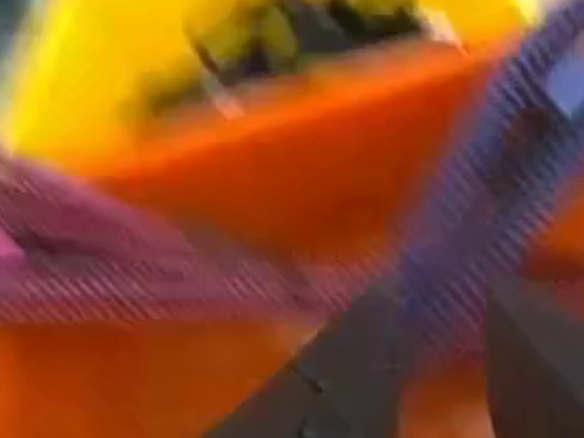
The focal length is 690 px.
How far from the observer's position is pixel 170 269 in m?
0.159

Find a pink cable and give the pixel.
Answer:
(26, 261)

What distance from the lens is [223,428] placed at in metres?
0.062

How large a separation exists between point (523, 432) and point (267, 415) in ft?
0.129

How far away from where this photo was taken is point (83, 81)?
0.239 metres

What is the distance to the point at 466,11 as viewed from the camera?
0.714ft

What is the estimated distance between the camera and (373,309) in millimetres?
89

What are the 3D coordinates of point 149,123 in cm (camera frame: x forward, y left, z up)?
(23.4, 4.6, 3.2)

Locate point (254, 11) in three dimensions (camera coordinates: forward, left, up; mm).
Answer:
(237, 12, 72)

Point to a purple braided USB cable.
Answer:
[523, 166]

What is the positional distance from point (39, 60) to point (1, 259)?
95 mm

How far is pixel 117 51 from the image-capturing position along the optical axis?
0.260 metres

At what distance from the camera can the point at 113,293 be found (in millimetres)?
158

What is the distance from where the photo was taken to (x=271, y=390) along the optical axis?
70mm
